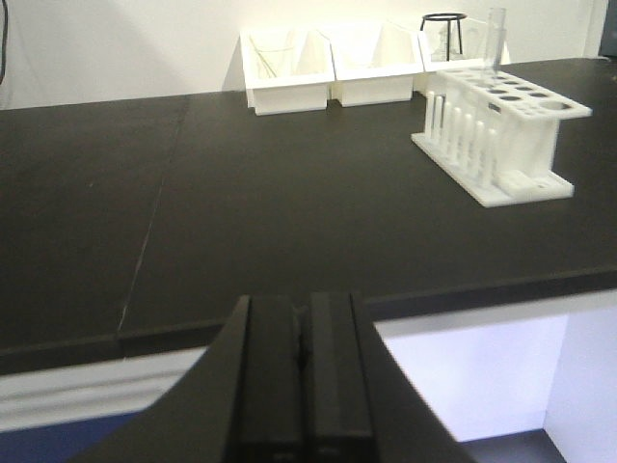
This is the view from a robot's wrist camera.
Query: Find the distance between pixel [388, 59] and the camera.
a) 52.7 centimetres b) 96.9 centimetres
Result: b) 96.9 centimetres
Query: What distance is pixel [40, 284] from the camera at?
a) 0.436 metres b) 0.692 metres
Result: a) 0.436 metres
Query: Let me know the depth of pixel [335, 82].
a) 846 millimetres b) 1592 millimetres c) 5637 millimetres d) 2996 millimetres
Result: a) 846 millimetres
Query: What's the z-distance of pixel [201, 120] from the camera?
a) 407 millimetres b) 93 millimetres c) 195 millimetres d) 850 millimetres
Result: d) 850 millimetres
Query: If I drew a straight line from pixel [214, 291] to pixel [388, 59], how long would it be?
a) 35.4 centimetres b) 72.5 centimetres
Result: b) 72.5 centimetres
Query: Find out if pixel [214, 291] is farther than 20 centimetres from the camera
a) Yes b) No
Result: a) Yes
